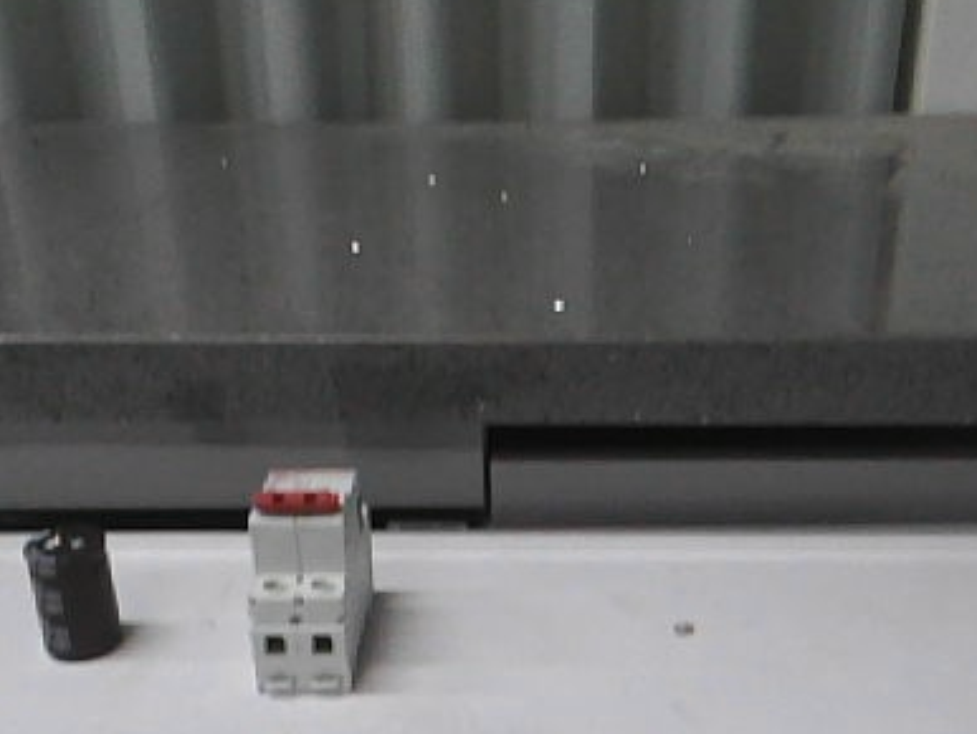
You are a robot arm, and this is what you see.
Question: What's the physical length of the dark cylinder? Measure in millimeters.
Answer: 52 millimeters

